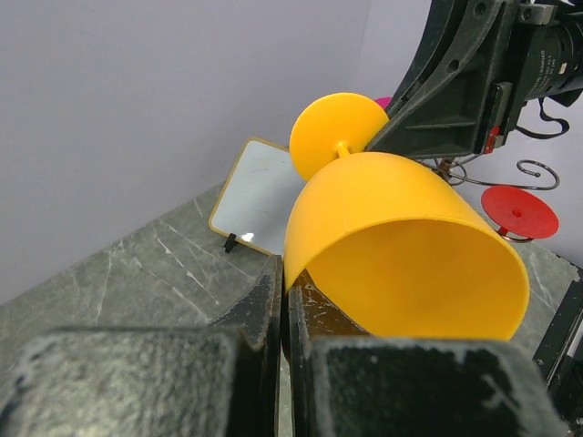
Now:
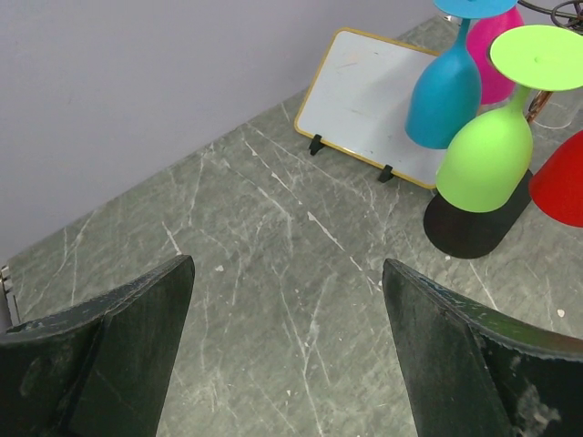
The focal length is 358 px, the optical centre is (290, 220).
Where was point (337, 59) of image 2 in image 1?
[248, 165]
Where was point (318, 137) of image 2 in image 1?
[233, 235]
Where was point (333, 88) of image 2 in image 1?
[246, 191]
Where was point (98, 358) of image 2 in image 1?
on the gripper
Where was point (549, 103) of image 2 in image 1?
hidden
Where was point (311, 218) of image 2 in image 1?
hidden
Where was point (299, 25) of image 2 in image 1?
[212, 133]
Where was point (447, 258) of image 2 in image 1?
hidden
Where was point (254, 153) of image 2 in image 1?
[168, 251]
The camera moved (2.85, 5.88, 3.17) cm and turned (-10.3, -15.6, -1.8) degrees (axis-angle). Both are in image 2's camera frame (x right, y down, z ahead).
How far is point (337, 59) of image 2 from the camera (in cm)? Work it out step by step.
Same point in image 1: (248, 165)
Lens distortion: small
Corrected for the turn = (248, 165) rotated by (10.3, 15.6, 1.8) degrees = (350, 96)
Shift in y = 96 - 59 = 37 px
Pixels from centre = 96 - 220 = -124 px
Depth = (focal length * move down - pixels from centre * move ahead) / shift = (358 * 5.88 - (-124) * 3.17) / 37 = (2105.04 - (-393.08)) / 37 = 2498.12 / 37 = 67.5 cm
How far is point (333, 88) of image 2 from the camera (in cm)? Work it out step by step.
Same point in image 1: (246, 191)
Lens distortion: small
Corrected for the turn = (246, 191) rotated by (10.3, 15.6, 1.8) degrees = (347, 124)
Shift in y = 124 - 88 = 36 px
Pixels from centre = 124 - 220 = -96 px
Depth = (focal length * move down - pixels from centre * move ahead) / shift = (358 * 5.88 - (-96) * 3.17) / 36 = (2105.04 - (-304.32)) / 36 = 2409.36 / 36 = 66.9 cm
